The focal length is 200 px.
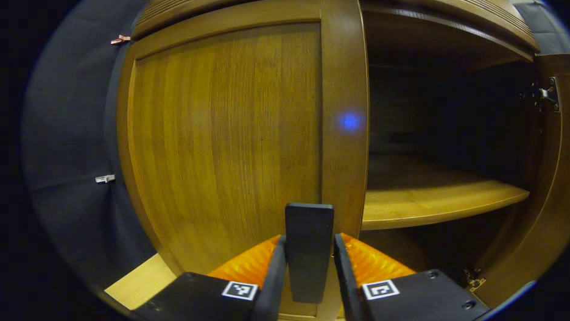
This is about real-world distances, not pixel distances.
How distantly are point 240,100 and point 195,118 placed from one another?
48mm

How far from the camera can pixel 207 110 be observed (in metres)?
0.15

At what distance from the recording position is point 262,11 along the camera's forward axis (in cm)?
11.7

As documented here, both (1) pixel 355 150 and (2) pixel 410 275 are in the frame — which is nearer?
(2) pixel 410 275

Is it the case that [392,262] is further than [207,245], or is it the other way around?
[207,245]

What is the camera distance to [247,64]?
0.14m

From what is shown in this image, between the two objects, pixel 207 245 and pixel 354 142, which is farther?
pixel 207 245

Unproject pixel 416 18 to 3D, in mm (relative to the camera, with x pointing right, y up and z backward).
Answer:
(114, 144, -99)

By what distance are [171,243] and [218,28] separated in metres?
0.29

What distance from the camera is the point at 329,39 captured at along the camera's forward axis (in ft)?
0.38

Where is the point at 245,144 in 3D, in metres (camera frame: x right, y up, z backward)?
(-0.032, 0.014, -0.154)

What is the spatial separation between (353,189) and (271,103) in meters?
0.10

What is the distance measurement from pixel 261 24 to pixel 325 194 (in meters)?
0.17

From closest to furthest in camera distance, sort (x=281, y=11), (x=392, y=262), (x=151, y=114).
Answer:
1. (x=392, y=262)
2. (x=281, y=11)
3. (x=151, y=114)

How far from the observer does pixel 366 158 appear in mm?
136

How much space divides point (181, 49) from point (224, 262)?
0.882ft

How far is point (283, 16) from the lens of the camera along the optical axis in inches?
4.57

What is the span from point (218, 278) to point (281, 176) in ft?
0.33

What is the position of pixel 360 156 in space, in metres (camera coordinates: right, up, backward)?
(0.056, 0.002, -0.137)

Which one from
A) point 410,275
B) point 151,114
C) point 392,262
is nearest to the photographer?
point 410,275

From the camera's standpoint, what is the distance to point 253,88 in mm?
140

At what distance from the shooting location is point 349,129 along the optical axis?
13.3cm

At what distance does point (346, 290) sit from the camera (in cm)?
7.0
